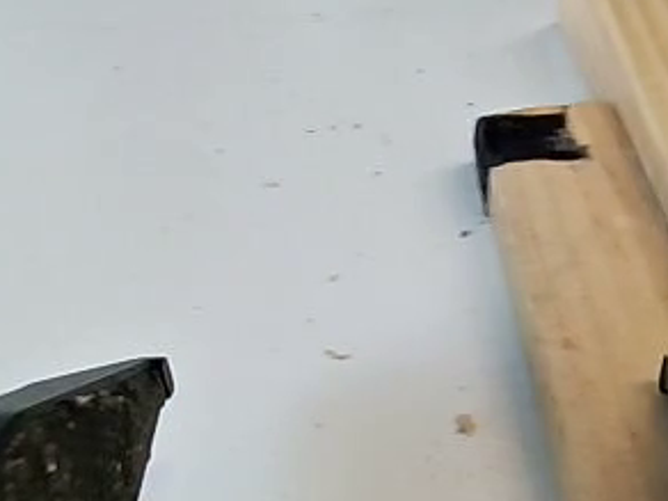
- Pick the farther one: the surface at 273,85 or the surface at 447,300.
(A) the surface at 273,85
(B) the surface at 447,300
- (A)
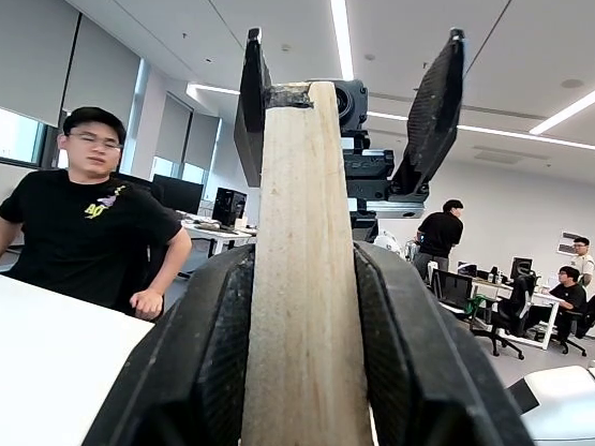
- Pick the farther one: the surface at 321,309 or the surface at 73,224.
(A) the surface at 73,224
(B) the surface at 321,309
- (A)
